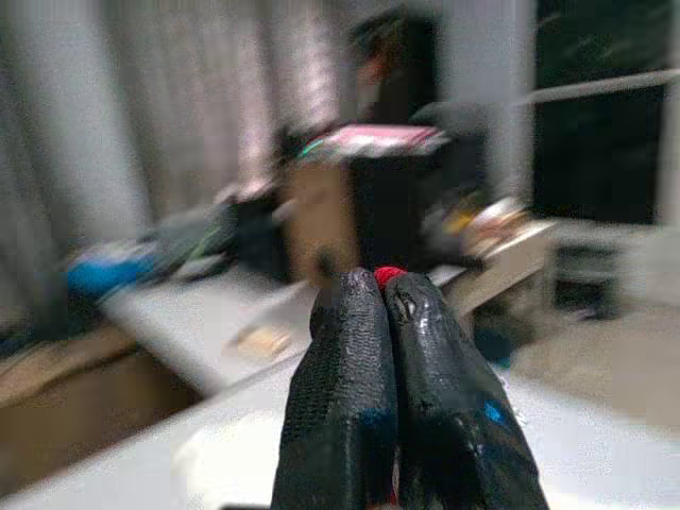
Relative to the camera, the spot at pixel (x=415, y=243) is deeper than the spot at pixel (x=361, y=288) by 886 mm.
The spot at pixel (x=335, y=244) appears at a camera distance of 949 mm.
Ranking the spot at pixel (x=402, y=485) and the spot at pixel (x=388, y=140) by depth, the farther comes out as the spot at pixel (x=388, y=140).
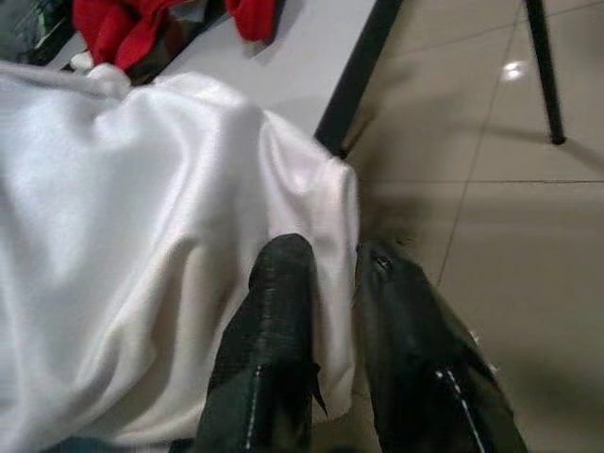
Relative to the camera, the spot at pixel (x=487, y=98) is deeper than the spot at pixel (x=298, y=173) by 888 mm.
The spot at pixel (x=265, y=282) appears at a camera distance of 72 mm.
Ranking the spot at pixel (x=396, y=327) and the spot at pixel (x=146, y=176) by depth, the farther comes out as the spot at pixel (x=146, y=176).
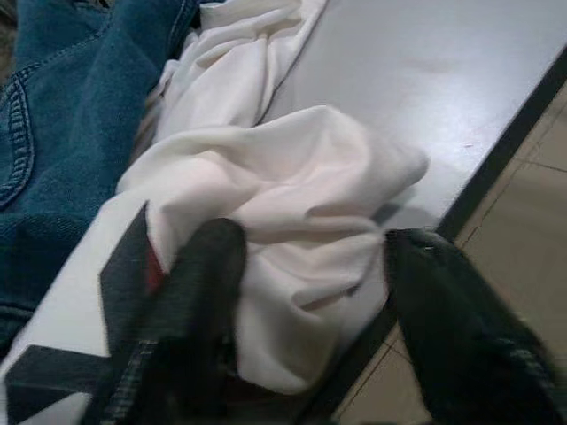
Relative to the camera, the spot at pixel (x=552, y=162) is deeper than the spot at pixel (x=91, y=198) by 715 mm.
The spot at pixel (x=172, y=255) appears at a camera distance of 97 mm.
